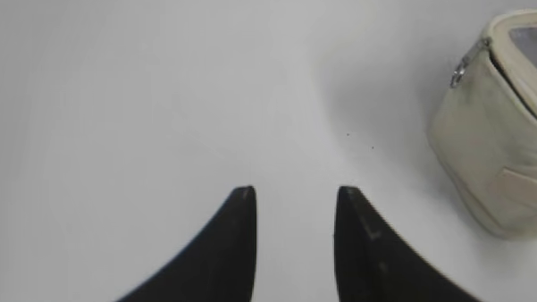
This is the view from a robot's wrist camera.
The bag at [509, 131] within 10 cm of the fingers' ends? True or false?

False

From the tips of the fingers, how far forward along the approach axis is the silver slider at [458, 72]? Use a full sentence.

Projected onto the approach axis, the distance from the fingertips to the silver slider at [458, 72] comes to 262 mm.

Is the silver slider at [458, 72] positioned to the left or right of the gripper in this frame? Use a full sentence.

Relative to the end effector, the silver slider at [458, 72] falls on the right.

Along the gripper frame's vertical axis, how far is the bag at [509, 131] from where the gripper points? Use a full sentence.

The up/down move of the end effector in its own frame that lines it up with the bag at [509, 131] is 69 mm down.

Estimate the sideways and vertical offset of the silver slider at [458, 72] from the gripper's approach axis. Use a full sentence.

The alignment correction needed for the silver slider at [458, 72] in the tool frame is 144 mm right and 42 mm down.

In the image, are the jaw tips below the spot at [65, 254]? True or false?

False.

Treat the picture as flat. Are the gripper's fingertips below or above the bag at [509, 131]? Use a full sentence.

The gripper's fingertips appear below the bag at [509, 131] in the picture.

